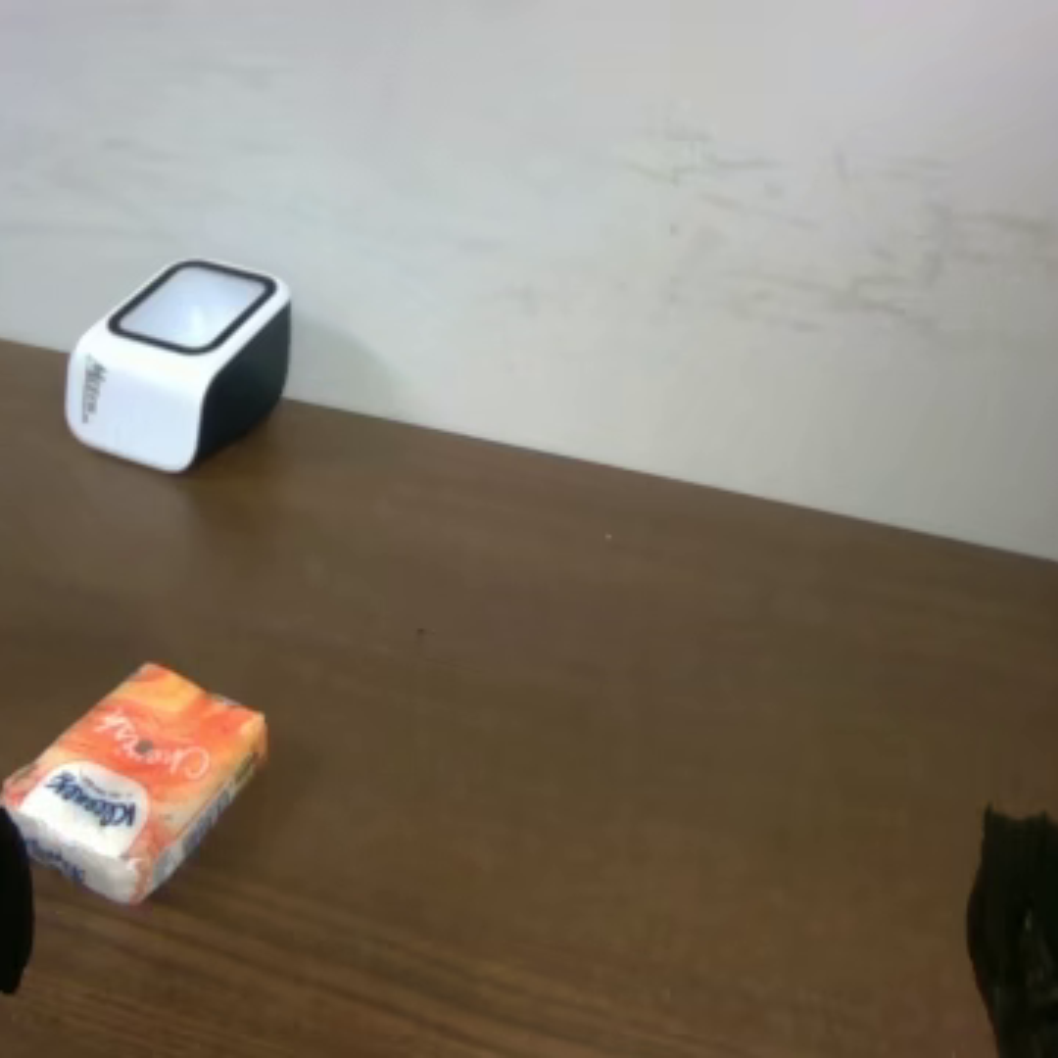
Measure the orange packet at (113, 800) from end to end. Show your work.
Actual span ≈ 7.5 cm
Edges: (50, 865), (218, 696)
Span in the image = √((218 - 50)² + (865 - 696)²) = 238 px
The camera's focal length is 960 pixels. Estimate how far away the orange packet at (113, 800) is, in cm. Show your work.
Depth = focal length · actual span / span in the image = 960 · 7.5 / 238 = 30.3 cm
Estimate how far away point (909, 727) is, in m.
0.426
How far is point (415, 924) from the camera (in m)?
0.297
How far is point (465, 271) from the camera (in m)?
0.599
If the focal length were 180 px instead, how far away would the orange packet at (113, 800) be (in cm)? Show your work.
Depth = focal length · actual span / span in the image = 180 · 7.5 / 238 = 5.7 cm
